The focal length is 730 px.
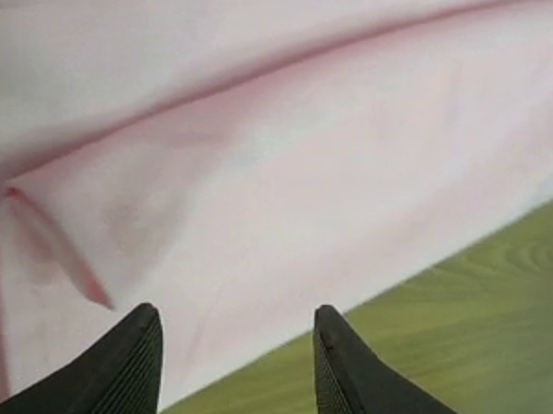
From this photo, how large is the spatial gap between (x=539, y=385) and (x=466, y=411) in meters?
0.12

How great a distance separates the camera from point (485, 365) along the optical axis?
0.47 m

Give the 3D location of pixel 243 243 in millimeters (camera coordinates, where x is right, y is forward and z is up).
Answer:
(-11, 247, -12)

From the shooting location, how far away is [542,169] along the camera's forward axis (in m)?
0.36

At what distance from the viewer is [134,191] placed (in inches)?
7.51

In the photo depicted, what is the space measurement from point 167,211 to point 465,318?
0.27 meters

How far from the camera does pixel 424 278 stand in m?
0.36

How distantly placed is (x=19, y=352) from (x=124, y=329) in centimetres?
9.3

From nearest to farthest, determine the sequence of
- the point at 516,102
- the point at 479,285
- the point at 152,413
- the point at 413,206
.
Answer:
the point at 152,413
the point at 413,206
the point at 516,102
the point at 479,285

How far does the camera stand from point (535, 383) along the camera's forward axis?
1.859ft

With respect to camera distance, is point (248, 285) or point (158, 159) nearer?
point (158, 159)

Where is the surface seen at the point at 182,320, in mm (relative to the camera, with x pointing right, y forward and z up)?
(-32, 242, -38)

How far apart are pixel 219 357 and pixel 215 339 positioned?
0.41 inches

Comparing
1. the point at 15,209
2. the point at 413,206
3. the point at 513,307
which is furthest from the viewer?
the point at 513,307

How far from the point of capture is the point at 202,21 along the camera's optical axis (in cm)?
19.6

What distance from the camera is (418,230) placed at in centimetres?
32.9

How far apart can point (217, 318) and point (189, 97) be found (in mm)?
86

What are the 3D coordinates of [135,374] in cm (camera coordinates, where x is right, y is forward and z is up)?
(-2.2, 11.2, -2.6)

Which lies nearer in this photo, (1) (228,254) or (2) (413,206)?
(1) (228,254)

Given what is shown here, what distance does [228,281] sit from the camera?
250 millimetres

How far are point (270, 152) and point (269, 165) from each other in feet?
0.05

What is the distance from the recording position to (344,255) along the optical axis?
29.4 cm

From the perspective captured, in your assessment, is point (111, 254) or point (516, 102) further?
point (516, 102)
